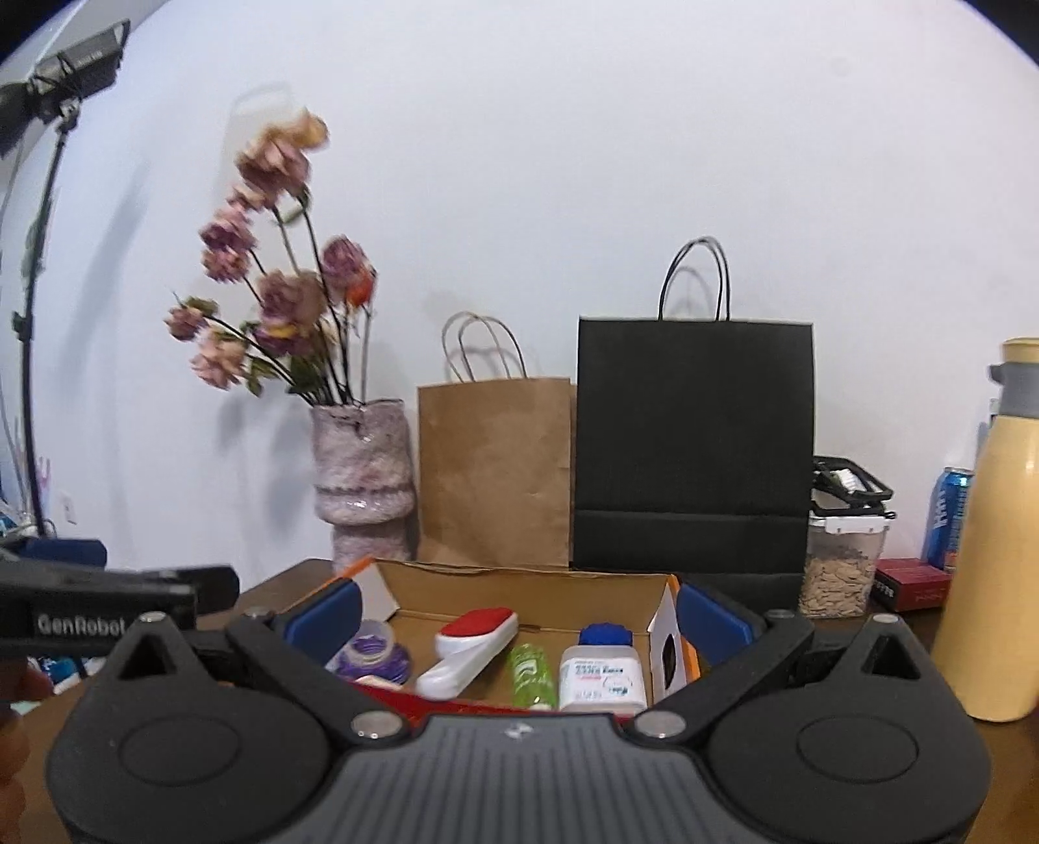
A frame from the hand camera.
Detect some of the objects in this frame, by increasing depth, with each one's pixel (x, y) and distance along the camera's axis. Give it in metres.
white bottle: [593, 678], 0.332 m
green can: [534, 687], 0.341 m
red and white brush: [465, 645], 0.367 m
dark red box: [900, 585], 0.431 m
clear plastic container: [843, 552], 0.446 m
black paper bag: [694, 440], 0.470 m
cardboard box: [552, 608], 0.492 m
flower vase: [365, 488], 0.564 m
brown paper bag: [495, 456], 0.572 m

